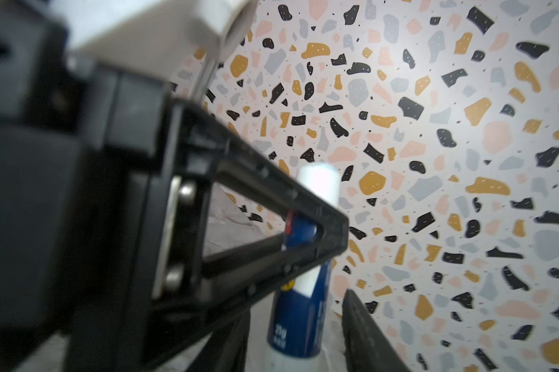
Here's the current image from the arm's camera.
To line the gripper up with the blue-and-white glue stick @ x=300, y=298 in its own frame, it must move 0.6 cm up.
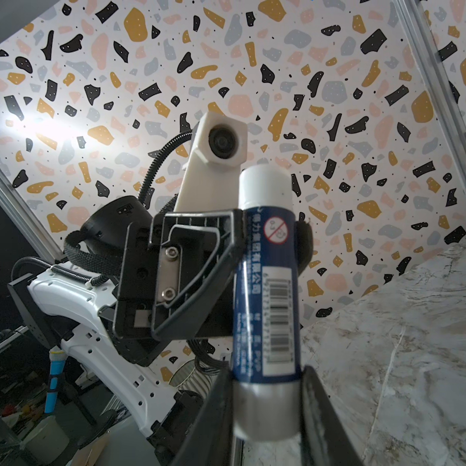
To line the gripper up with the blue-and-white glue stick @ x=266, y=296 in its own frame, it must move 2.9 cm up.
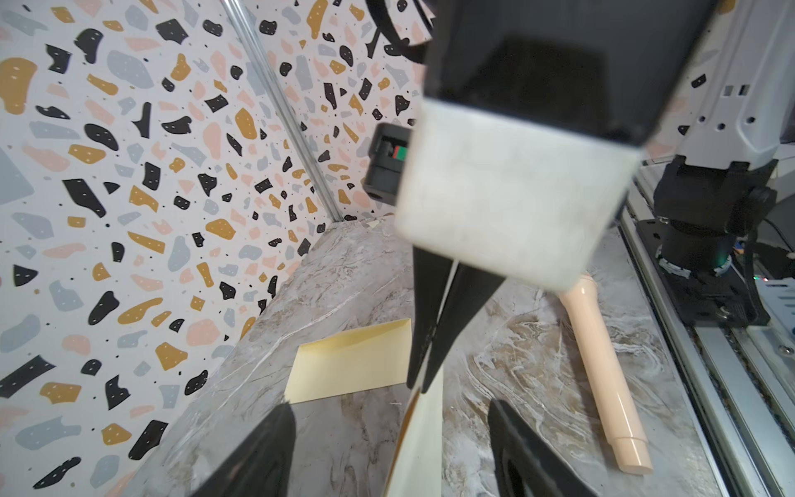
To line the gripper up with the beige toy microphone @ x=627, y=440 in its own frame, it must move 15.8 cm down.
